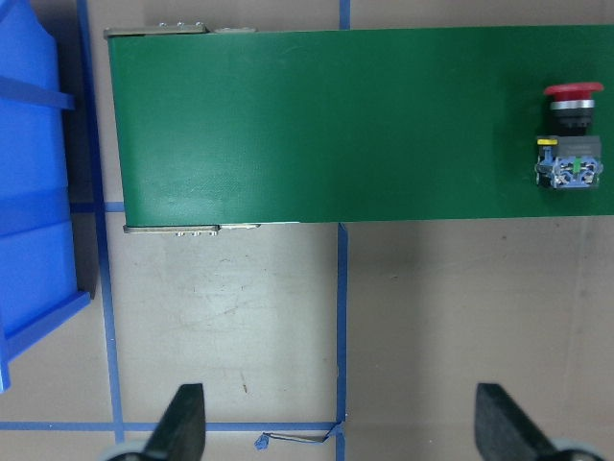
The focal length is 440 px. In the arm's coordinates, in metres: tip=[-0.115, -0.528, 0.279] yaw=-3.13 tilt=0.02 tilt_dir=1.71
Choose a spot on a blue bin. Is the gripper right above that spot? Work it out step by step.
Blue bin: pixel (39, 295)
Spot straight below the gripper: (323, 252)
Gap right in the image ~ -0.247 m
Gap up in the image ~ -0.022 m
Image right, in the arm's axes = (cos(yaw), sin(yaw)) = (cos(-3.13), sin(-3.13)) = (-1.000, -0.012)
Image up, in the arm's axes = (-sin(yaw), cos(yaw)) = (0.012, -1.000)
Move = gap right * image right + gap up * image up = -0.247 * (-1.000, -0.012) + (-0.022) * (0.012, -1.000) = (0.247, 0.025) m
New position = tip + move = (-0.115, -0.528) + (0.247, 0.025) = (0.132, -0.503) m
Distance to move = sqrt(0.247**2 + 0.025**2) = 0.248 m
Lined up (within 0.02 m)? 0.248 >= 0.02, so no
